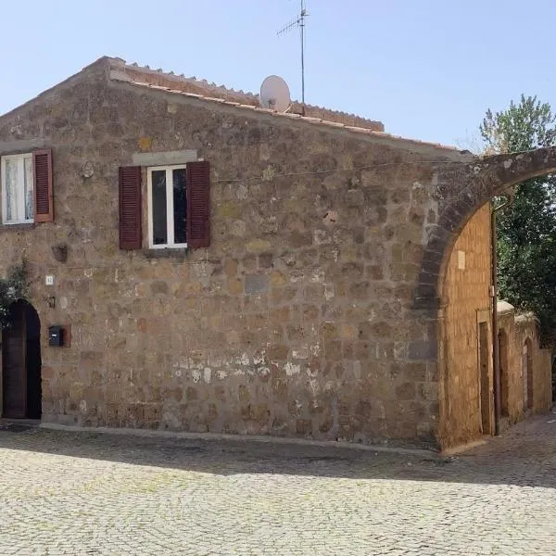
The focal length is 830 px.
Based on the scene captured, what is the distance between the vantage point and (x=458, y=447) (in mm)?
10758

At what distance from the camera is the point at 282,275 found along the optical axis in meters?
11.0

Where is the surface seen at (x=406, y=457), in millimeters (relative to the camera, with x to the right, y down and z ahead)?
(1526, 2132, 9906)

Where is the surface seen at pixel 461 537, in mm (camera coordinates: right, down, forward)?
(1404, 1987, 6391)

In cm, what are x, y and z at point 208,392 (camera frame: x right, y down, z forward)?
(-95, 158, 1150)

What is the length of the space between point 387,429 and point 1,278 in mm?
6632

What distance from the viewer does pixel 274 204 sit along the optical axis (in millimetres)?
11031

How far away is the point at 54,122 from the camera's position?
12.7 metres

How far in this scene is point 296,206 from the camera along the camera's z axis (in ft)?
35.7

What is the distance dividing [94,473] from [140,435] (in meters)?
2.61

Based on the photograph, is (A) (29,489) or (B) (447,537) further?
(A) (29,489)

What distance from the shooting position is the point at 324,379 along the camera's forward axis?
10.7 meters

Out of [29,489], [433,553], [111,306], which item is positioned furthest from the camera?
[111,306]

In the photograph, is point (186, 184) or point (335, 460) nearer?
point (335, 460)

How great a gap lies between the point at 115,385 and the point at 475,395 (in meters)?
5.19

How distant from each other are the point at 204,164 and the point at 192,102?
0.89 m

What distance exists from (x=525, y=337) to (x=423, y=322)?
7098 millimetres

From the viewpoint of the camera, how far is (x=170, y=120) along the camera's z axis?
1173 centimetres

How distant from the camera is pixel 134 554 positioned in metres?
6.10

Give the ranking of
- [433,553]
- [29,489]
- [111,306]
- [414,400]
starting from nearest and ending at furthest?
[433,553]
[29,489]
[414,400]
[111,306]

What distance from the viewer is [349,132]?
1052 centimetres

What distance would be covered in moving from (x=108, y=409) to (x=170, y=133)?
13.4 ft
